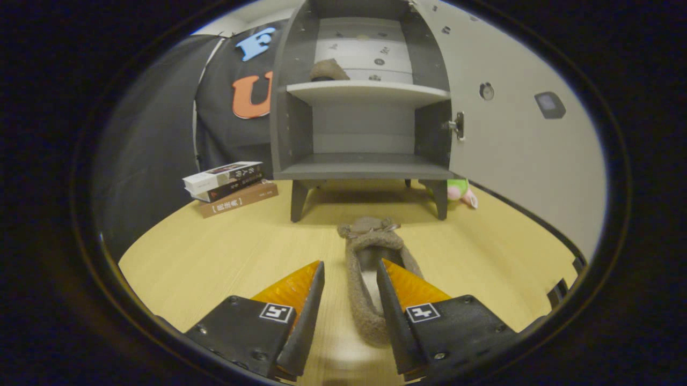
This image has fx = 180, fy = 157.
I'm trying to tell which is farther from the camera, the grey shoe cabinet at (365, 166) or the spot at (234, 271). grey shoe cabinet at (365, 166)
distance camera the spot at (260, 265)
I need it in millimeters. 242
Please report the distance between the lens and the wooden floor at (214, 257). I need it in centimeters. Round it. 24
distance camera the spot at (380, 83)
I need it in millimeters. 254
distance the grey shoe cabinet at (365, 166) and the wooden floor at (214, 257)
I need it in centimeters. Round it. 35
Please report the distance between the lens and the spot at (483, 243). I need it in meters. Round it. 0.27
